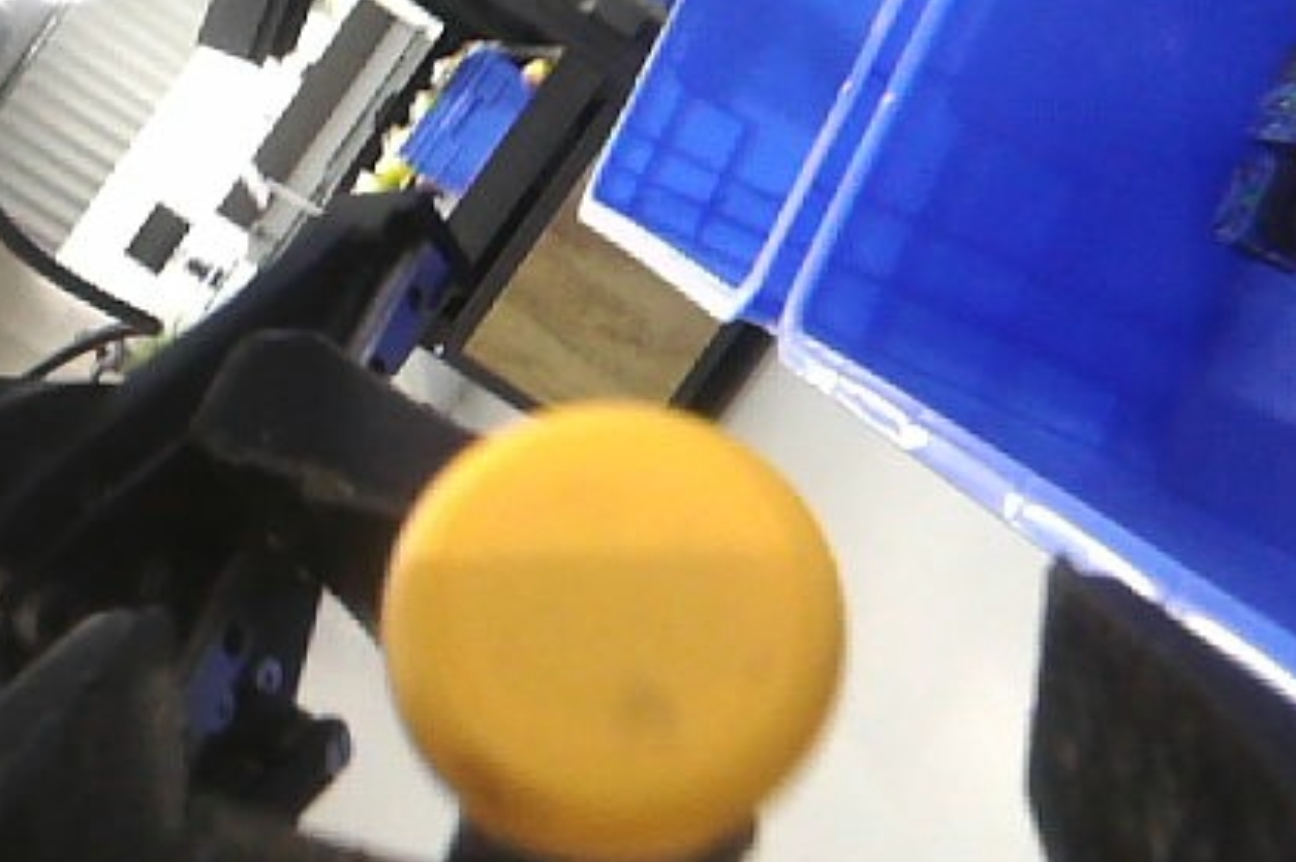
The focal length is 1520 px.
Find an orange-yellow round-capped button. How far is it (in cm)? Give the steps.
Pixel: (609, 624)
Opposite edges: (487, 438), (745, 825)
Apparent size = sqrt((745 - 487)**2 + (825 - 438)**2) = 465 px
Physical size ~ 3.8 cm
Depth = focal length * physical size / apparent size = 1520 * 3.8 / 465 = 12.4 cm
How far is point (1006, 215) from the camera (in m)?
0.583
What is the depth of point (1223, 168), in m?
0.593
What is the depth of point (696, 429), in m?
0.131
